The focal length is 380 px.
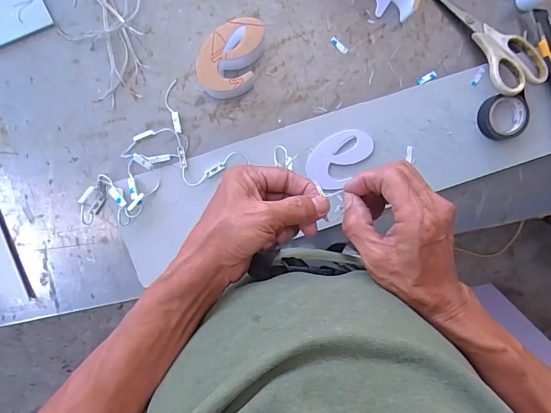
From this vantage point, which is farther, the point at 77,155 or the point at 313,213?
the point at 77,155

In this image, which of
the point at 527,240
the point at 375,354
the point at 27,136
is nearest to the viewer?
the point at 375,354

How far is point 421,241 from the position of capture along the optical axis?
0.913 feet

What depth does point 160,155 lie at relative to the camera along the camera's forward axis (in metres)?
0.471

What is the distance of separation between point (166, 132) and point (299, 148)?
165mm

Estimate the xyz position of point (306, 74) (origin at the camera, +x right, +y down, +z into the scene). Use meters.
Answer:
(0.040, -0.167, 0.481)

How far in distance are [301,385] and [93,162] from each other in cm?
37.6

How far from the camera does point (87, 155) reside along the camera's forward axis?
1.546 feet

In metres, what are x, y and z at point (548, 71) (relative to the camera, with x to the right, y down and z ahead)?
(0.344, -0.171, 0.480)

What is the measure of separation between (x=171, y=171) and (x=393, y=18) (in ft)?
1.115

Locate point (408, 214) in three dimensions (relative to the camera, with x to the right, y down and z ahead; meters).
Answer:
(0.098, 0.006, 0.281)

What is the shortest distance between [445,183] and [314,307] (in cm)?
31.7

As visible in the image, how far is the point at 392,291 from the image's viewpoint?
0.304 meters

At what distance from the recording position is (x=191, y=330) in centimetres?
31.4

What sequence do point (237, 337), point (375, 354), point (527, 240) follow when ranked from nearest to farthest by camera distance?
1. point (375, 354)
2. point (237, 337)
3. point (527, 240)

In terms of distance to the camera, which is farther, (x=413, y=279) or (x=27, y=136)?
(x=27, y=136)

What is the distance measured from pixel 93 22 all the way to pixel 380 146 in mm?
383

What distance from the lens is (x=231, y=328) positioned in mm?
281

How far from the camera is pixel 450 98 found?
0.491 meters

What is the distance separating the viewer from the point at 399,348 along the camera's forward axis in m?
0.248

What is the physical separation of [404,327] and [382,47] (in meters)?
0.359

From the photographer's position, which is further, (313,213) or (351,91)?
(351,91)

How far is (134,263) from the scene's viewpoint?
48.5cm
